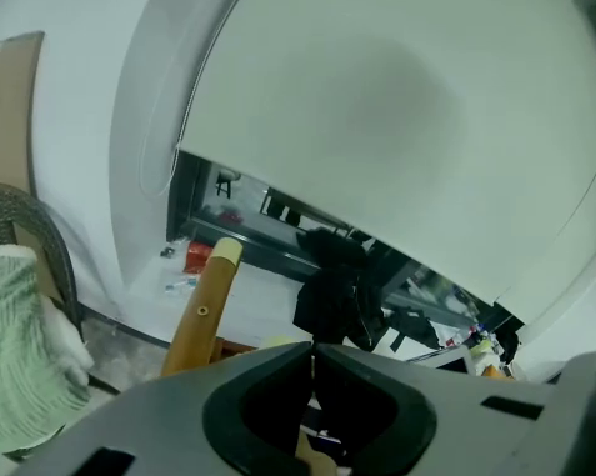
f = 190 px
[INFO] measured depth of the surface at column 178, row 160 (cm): 48
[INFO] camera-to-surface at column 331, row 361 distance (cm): 8
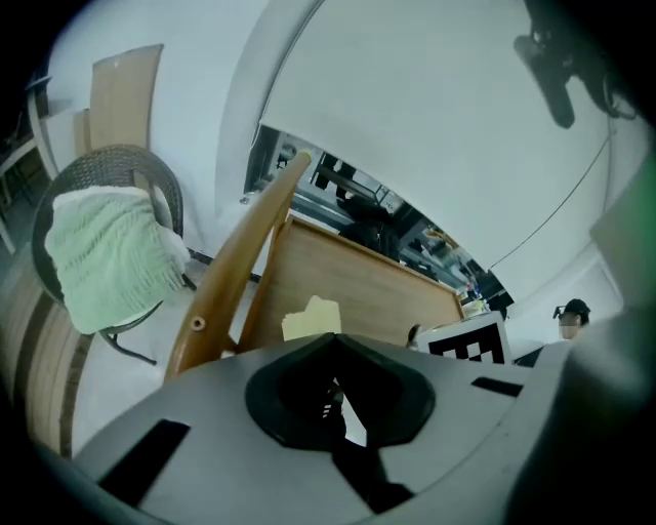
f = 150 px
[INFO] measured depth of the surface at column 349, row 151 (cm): 51
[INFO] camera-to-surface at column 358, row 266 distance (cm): 35
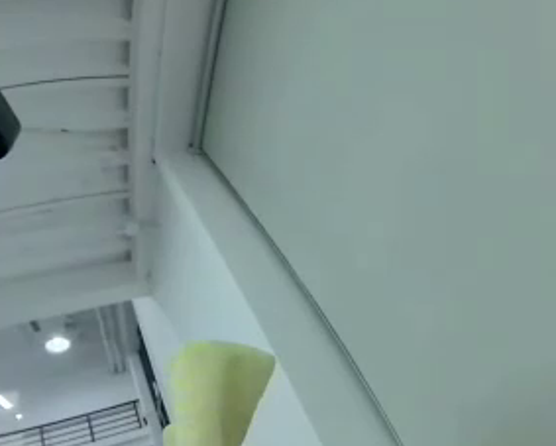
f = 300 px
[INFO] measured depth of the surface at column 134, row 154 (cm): 159
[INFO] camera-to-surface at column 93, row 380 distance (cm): 518
